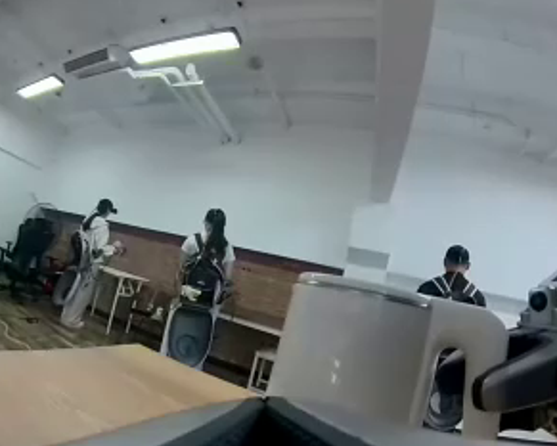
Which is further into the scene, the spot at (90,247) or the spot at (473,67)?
spot at (90,247)
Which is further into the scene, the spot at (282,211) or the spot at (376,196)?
spot at (282,211)
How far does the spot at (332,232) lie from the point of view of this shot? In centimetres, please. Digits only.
343
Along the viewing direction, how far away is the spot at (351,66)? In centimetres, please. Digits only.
292
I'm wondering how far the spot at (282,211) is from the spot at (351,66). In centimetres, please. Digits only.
185
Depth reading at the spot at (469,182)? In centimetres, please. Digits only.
313
